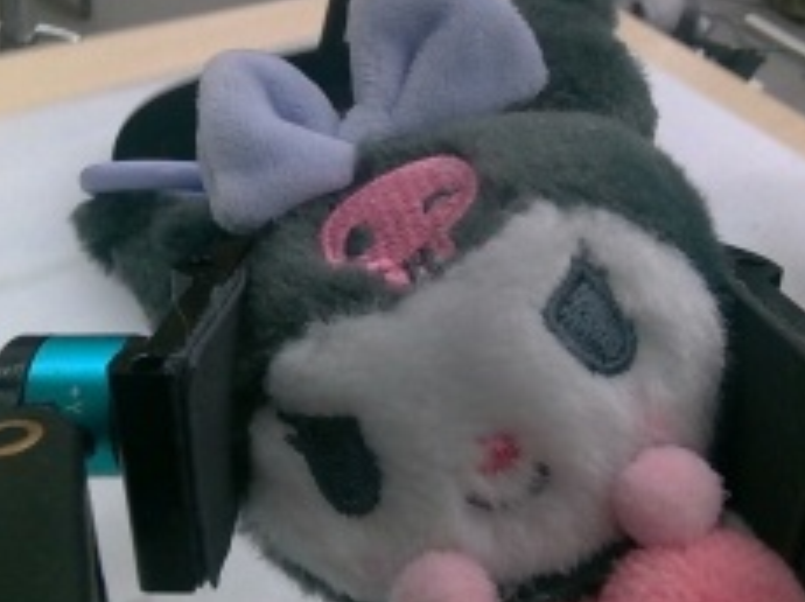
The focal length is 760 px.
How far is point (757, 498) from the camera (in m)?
0.082
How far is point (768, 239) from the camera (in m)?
0.427
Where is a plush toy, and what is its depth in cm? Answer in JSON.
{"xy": [484, 355], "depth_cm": 8.1}
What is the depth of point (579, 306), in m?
0.084
